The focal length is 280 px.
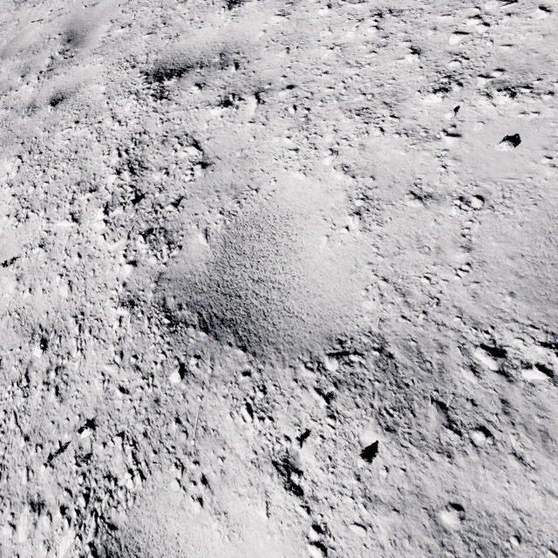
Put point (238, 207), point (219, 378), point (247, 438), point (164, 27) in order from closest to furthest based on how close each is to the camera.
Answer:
point (247, 438)
point (219, 378)
point (238, 207)
point (164, 27)

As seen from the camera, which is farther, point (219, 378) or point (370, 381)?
point (219, 378)

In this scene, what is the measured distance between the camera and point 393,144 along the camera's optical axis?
1387 mm

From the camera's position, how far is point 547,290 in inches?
38.6

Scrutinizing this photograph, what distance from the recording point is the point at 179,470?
3.73 feet

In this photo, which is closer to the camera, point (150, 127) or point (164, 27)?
point (150, 127)

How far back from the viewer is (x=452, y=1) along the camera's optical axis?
1.62 m

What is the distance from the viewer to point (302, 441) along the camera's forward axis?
104 cm

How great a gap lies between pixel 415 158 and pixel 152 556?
1992 mm

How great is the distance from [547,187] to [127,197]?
221 cm

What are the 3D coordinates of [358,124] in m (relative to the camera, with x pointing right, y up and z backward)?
(0.43, 0.83, -1.50)

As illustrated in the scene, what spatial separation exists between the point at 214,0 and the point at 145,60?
2.90 feet

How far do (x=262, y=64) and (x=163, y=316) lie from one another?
1.82 metres

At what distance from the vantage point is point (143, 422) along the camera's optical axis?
4.12ft

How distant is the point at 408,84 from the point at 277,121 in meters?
0.73

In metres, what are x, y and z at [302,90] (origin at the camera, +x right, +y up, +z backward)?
(0.15, 1.17, -1.72)

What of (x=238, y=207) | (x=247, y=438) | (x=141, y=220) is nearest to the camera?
(x=247, y=438)

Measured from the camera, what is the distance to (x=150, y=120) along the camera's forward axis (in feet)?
6.91

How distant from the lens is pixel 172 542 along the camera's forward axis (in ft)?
3.44

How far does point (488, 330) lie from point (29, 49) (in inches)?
236

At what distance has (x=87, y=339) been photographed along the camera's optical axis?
5.01ft

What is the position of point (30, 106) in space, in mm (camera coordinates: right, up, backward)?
(-2623, 1814, -2939)
